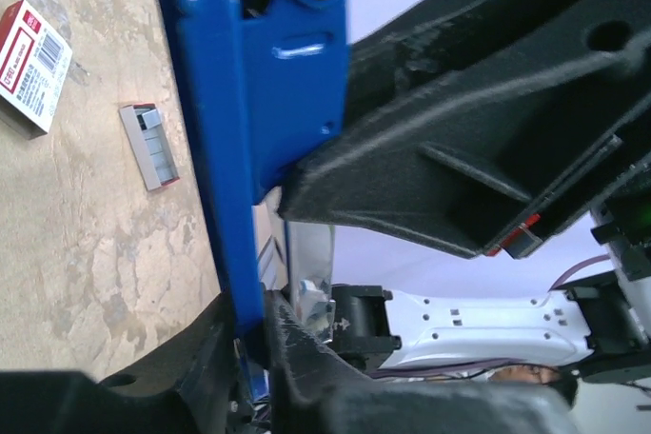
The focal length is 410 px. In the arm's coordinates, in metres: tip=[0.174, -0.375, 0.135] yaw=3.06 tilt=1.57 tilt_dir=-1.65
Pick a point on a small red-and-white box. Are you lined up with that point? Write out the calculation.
Small red-and-white box: pixel (18, 80)
Going straight down, the gripper lands at: (251, 298)
Error right in the image ≈ -0.067 m
Error up in the image ≈ 0.117 m
Image right, in the arm's axes = (cos(yaw), sin(yaw)) = (cos(3.06), sin(3.06)) = (-0.997, 0.082)
Image up, in the arm's axes = (-sin(yaw), cos(yaw)) = (-0.082, -0.997)
Move = error right · image right + error up · image up = -0.067 · (-0.997, 0.082) + 0.117 · (-0.082, -0.997) = (0.057, -0.122) m
Target = tip + move = (0.174, -0.375) + (0.057, -0.122) = (0.231, -0.497) m
Distance to move = √(0.057² + (-0.122)²) = 0.135 m
Lined up (within 0.02 m)? 0.135 ≥ 0.02, so no
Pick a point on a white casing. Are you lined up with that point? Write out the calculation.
White casing: pixel (455, 330)
Going straight down, the gripper lands at: (251, 298)
Error right in the image ≈ 0.265 m
Error up in the image ≈ 0.104 m, after correcting for the viewing angle (in raw pixels, the point is below the landing spot)
Image right, in the arm's axes = (cos(yaw), sin(yaw)) = (cos(3.06), sin(3.06)) = (-0.997, 0.082)
Image up, in the arm's axes = (-sin(yaw), cos(yaw)) = (-0.082, -0.997)
Move = error right · image right + error up · image up = 0.265 · (-0.997, 0.082) + 0.104 · (-0.082, -0.997) = (-0.273, -0.082) m
Target = tip + move = (0.174, -0.375) + (-0.273, -0.082) = (-0.099, -0.457) m
Distance to move = √((-0.273)² + (-0.082)²) = 0.285 m
Lined up (within 0.02 m)? 0.285 ≥ 0.02, so no
